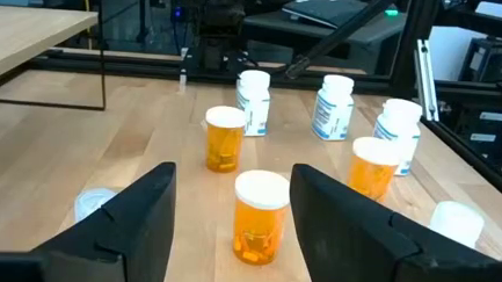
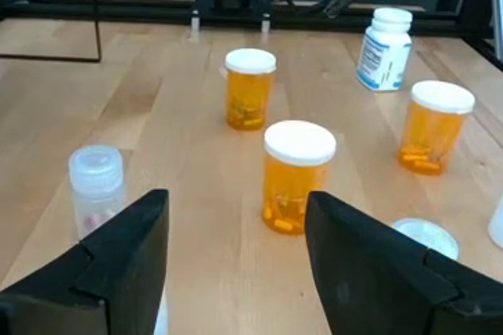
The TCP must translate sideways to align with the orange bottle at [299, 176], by 2.1 inches to the right.
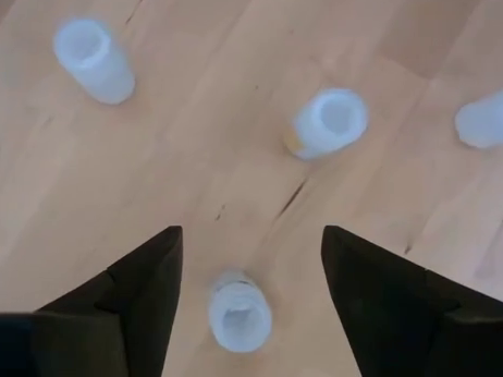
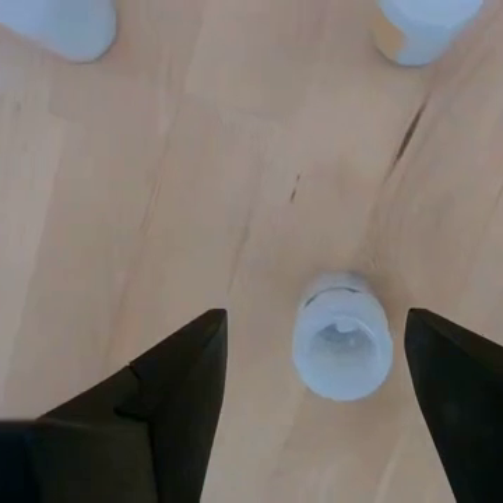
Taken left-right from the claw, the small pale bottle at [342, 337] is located 0.5 inches to the right.
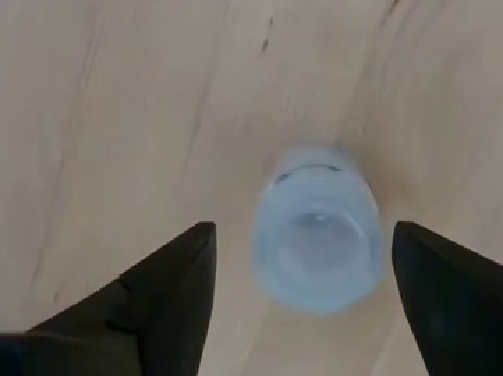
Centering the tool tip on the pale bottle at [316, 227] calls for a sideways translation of 0.1 inches to the right.
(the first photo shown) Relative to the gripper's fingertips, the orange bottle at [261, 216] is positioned 1.4 inches to the right, 4.5 inches down and 5.9 inches forward.
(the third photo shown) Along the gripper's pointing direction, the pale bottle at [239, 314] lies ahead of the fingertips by 2.1 inches.
